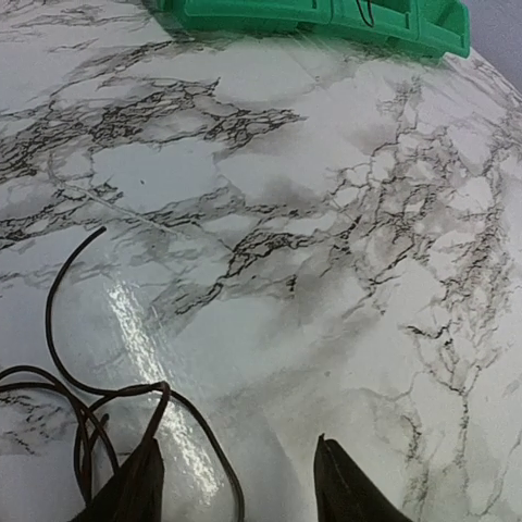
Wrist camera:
Q1. To aim at the green three-compartment bin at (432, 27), where should the TCP go, across and up or down in centimetres?
A1. right by 21 centimetres, up by 20 centimetres

Q2. How far must you still advance to be level with the green three-compartment bin in centimetres?
A2. about 31 centimetres

